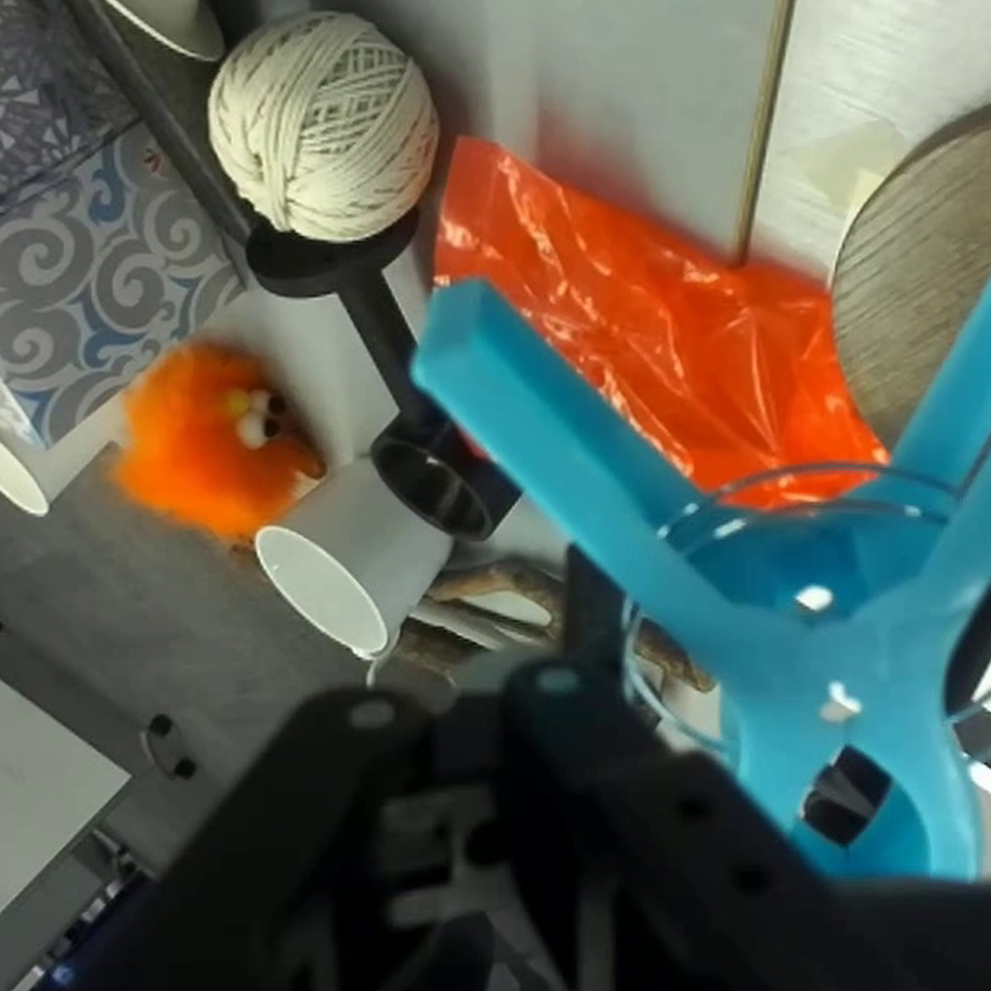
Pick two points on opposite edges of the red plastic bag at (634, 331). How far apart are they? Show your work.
Actual span ≈ 16.8 cm
Edge pixels: (437, 247), (871, 433)
Apparent span = sqrt((871 - 437)^2 + (433 - 247)^2) = 472 px
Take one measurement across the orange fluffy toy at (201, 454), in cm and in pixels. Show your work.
Actual span ≈ 9.5 cm
Edge pixels: (148, 506), (272, 388)
Apparent span = sqrt((272 - 148)^2 + (506 - 388)^2) = 171 px
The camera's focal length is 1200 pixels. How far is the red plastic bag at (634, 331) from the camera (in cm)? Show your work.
Distance from the camera = focal length * actual span / apparent span = 1200 * 16.8 / 472 = 42.7 cm
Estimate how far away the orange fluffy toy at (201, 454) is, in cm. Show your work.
Distance from the camera = focal length * actual span / apparent span = 1200 * 9.5 / 171 = 66.7 cm
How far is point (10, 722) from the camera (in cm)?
513.9
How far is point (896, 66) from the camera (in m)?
0.330
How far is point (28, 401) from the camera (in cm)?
53.7
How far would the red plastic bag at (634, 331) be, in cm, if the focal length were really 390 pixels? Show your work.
Distance from the camera = focal length * actual span / apparent span = 390 * 16.8 / 472 = 13.9 cm
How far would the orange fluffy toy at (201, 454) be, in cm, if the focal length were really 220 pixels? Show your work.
Distance from the camera = focal length * actual span / apparent span = 220 * 9.5 / 171 = 12.2 cm
